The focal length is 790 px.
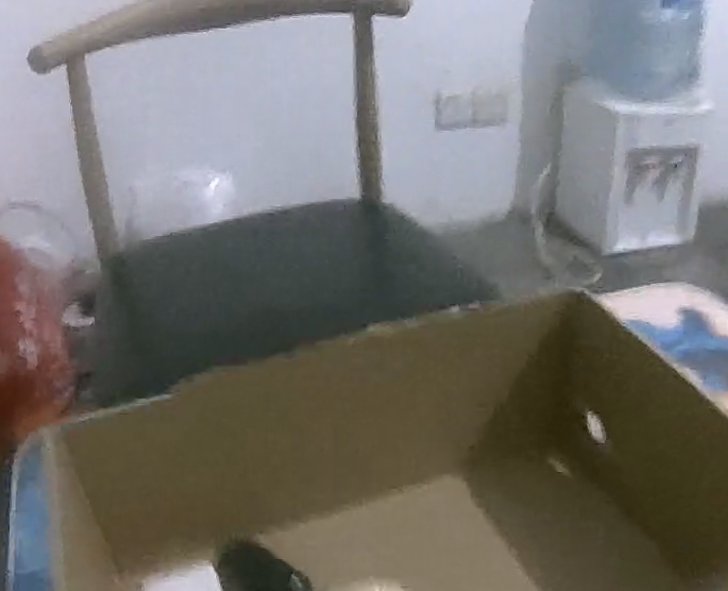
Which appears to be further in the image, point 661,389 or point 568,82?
point 568,82

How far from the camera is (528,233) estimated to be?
1856 mm

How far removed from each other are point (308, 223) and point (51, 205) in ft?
3.07

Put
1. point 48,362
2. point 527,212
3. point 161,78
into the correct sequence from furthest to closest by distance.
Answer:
point 527,212
point 161,78
point 48,362

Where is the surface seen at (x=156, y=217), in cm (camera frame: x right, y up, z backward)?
(-46.2, 18.4, -174.2)

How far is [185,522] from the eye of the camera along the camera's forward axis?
16.68 inches

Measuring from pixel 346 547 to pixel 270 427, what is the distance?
8.3 cm

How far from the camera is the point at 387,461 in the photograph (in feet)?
1.51

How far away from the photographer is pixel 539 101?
1.80 meters

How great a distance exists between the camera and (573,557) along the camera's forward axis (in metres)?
0.41

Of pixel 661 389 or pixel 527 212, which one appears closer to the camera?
pixel 661 389

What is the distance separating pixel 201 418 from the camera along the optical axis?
40.6 centimetres

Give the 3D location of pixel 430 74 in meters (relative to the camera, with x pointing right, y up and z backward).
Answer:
(0.136, 0.492, -1.725)

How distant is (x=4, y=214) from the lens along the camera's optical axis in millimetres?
1640

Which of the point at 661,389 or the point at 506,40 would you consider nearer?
the point at 661,389

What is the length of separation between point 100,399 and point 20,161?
3.665 ft

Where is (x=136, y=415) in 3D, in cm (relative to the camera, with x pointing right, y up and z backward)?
(-11.6, -5.7, -39.2)

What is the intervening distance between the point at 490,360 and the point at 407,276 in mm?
378

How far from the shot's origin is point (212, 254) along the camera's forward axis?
92.7 cm

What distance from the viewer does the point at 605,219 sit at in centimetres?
170.5

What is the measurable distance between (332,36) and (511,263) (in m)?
0.63

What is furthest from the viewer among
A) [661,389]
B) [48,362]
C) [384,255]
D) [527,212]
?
[527,212]

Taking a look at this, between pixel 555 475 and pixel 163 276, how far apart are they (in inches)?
21.80
